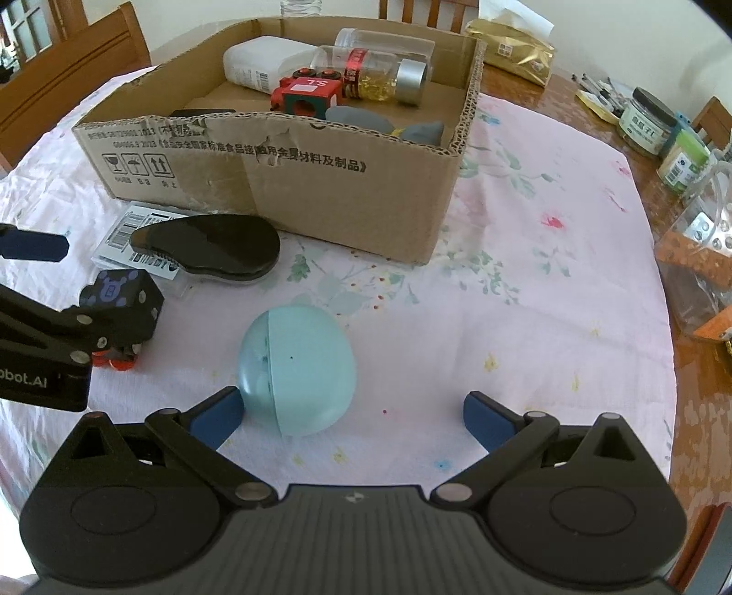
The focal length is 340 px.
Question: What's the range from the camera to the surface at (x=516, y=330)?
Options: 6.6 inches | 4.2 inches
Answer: 6.6 inches

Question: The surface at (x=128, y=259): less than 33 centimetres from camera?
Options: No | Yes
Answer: Yes

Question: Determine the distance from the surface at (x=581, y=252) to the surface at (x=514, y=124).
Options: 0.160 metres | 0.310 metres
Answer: 0.160 metres

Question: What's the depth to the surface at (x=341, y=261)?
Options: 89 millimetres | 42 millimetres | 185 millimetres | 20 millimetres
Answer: 185 millimetres

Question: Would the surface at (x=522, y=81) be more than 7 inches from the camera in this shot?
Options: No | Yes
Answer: Yes

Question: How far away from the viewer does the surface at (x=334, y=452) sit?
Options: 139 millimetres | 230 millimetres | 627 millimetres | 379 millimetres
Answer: 139 millimetres

